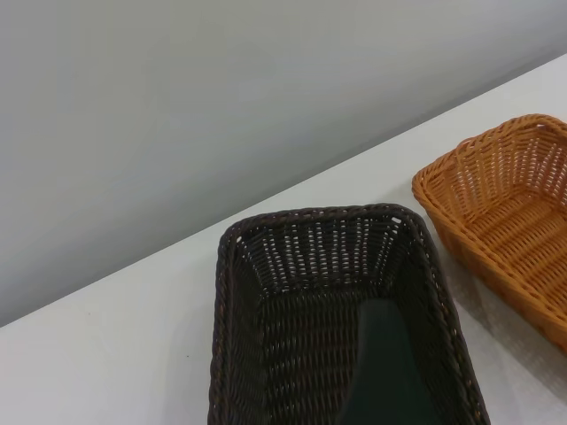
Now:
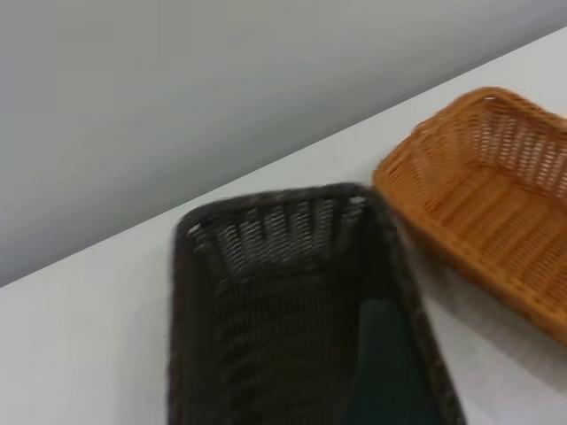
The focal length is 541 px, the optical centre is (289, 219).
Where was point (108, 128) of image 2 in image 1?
[121, 164]
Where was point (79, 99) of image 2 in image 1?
[94, 138]
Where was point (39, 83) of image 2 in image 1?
[56, 124]
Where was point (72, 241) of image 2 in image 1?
[86, 272]
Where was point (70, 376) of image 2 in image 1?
[85, 408]
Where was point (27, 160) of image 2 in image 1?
[44, 196]
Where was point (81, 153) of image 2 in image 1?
[95, 188]
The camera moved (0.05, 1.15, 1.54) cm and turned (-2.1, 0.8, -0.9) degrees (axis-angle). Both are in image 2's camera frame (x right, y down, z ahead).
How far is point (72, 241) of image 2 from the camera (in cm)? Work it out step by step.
Same point in image 1: (86, 272)
Lens distortion: small
Corrected for the turn = (86, 272) rotated by (2.1, -0.8, 0.9) degrees = (77, 249)
Shift in y = 249 - 241 = 8 px, too small to triangulate
Depth by eye ≈ 70.0 cm
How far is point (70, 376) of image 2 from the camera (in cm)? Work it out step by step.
Same point in image 1: (85, 408)
Lens distortion: small
Corrected for the turn = (85, 408) rotated by (2.1, -0.8, 0.9) degrees = (76, 384)
Shift in y = 384 - 376 = 8 px, too small to triangulate
Depth by eye ≈ 53.5 cm
